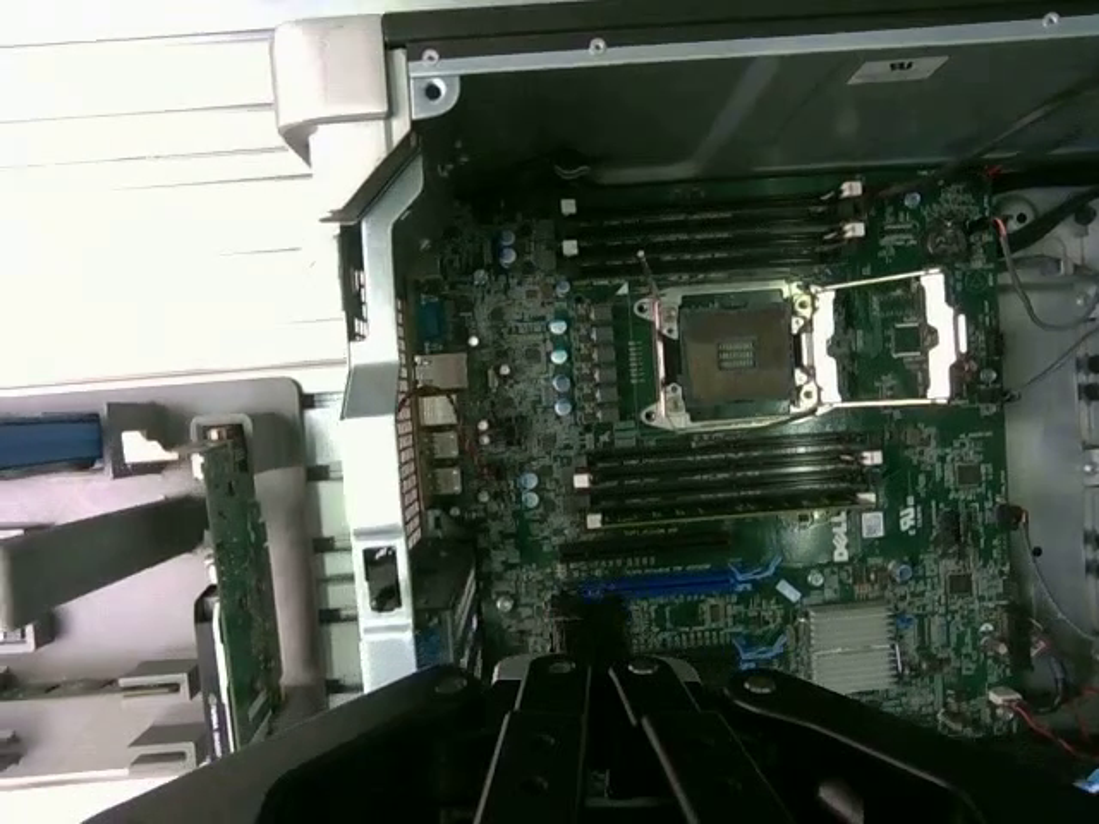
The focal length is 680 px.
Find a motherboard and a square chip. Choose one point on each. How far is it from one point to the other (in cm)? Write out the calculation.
Motherboard: pixel (708, 404), depth ~ 35.0 cm
Square chip: pixel (739, 351), depth ~ 35.1 cm
Offset across the image ~ 3.2 cm
Depth offset = 35.1 - 35.0 = 0.1 cm
Total distance = sqrt(offset across the image**2 + depth offset**2) = sqrt(3.2**2 + 0.1**2) = 3.2 cm
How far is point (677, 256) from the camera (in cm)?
35.0
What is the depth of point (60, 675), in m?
0.364
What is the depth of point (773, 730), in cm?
9.5
